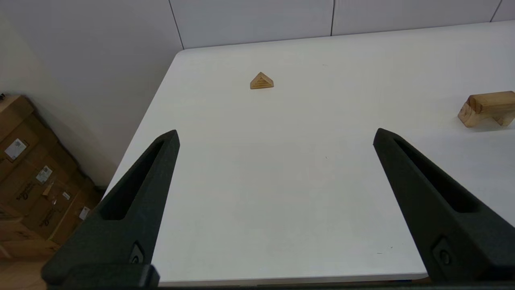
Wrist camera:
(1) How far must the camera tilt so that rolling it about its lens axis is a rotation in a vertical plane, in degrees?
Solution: Around 44°
